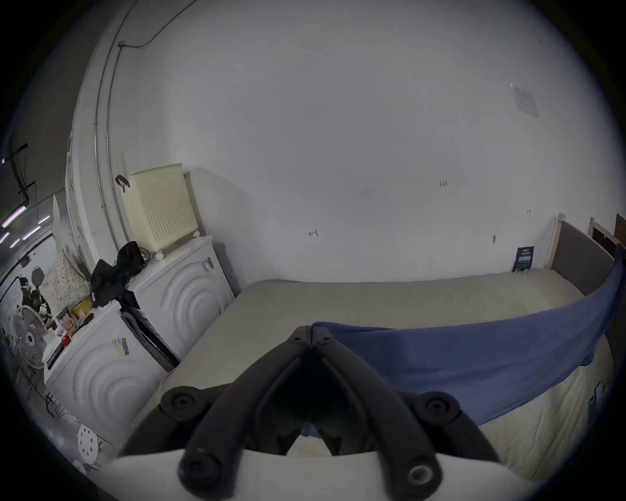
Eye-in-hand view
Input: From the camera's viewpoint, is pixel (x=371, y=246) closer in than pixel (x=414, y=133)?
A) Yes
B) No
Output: B
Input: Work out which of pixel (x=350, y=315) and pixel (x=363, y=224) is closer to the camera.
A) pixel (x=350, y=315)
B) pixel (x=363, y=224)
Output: A
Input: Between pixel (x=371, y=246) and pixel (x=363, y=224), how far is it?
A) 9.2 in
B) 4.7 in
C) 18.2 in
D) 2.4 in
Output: B
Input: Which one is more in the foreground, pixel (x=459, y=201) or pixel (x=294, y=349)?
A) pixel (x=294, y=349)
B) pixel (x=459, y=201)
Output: A
